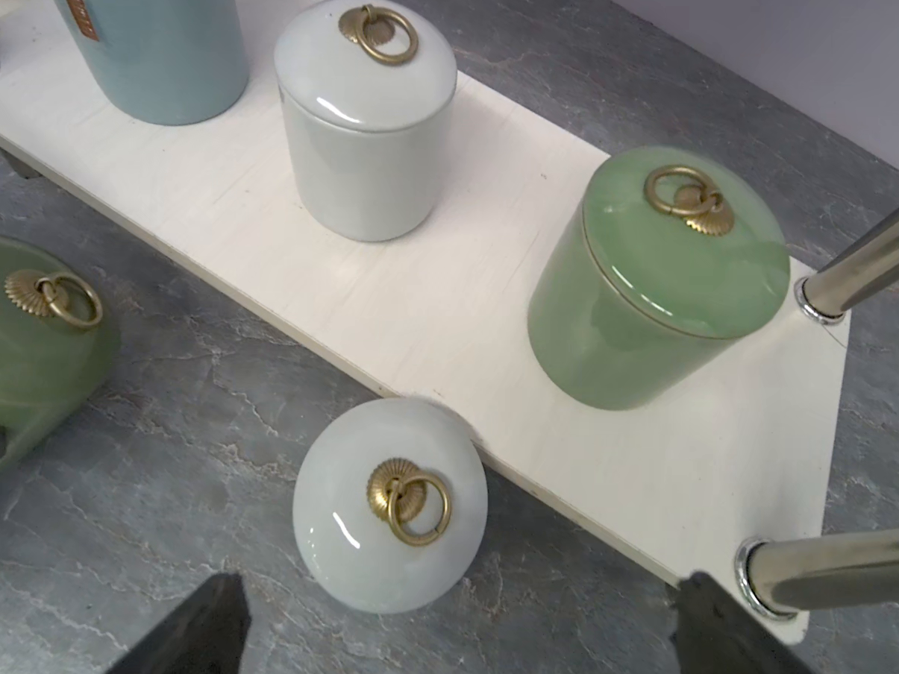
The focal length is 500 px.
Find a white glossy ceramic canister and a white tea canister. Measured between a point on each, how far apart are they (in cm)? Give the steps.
White glossy ceramic canister: at (363, 56), depth ~ 19.4 cm
White tea canister: at (388, 499), depth ~ 18.0 cm
Offset across the image ~ 15.6 cm
Depth offset = 19.4 - 18.0 = 1.4 cm
Total distance = sqrt(offset across the image**2 + depth offset**2) = sqrt(15.6**2 + 1.4**2) = 15.7 cm
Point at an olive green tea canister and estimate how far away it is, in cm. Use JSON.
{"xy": [667, 270], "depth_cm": 17.1}
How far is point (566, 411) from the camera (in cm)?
24.0
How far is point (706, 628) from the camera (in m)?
0.083
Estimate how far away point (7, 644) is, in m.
0.218
